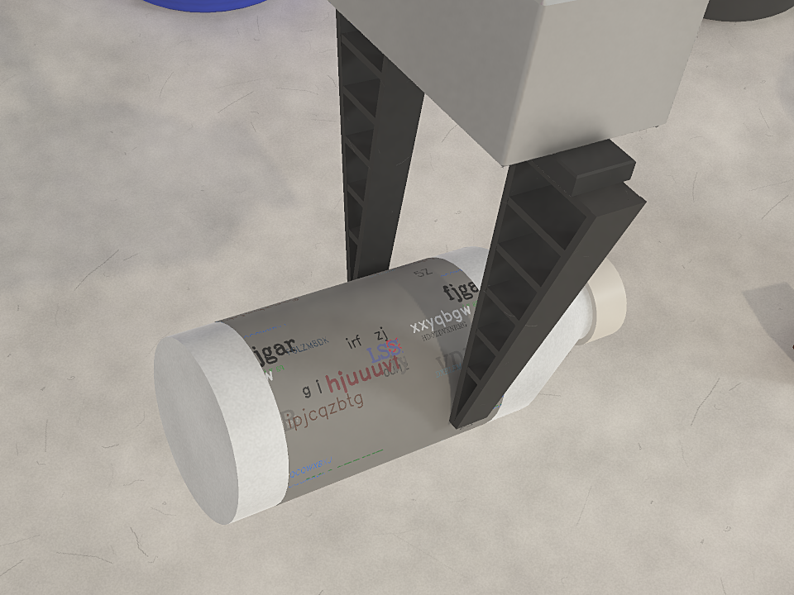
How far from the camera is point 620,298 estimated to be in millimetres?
388

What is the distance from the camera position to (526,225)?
0.989 ft

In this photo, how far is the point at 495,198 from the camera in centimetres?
60.6

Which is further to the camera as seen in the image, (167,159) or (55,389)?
(167,159)

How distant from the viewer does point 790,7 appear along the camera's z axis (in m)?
0.706

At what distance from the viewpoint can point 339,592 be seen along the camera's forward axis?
1.536 ft

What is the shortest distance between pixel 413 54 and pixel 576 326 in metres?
0.133

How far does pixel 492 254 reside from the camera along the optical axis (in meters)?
0.303

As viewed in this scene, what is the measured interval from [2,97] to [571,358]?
0.338m

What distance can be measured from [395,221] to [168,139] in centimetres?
29.5

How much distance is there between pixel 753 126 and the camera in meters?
0.647

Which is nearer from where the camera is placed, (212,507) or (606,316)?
(212,507)

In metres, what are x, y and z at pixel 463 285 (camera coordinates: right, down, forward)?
(0.020, -0.004, 0.351)

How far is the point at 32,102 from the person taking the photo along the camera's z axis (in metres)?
0.641

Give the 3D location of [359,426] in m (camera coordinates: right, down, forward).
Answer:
(-0.010, 0.036, 0.327)

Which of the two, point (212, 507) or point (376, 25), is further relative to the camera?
point (212, 507)

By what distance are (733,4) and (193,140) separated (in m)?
0.321
